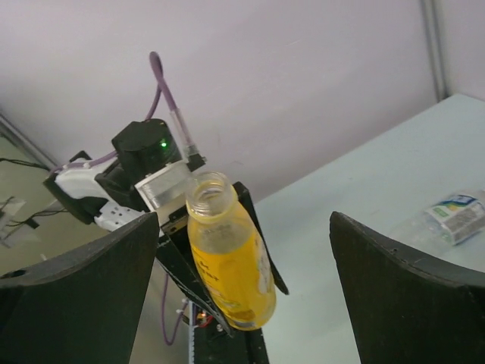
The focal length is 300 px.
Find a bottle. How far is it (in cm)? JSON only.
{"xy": [229, 254], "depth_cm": 20.1}
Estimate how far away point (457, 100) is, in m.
0.775
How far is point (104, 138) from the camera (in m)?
0.776
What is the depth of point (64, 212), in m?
0.823
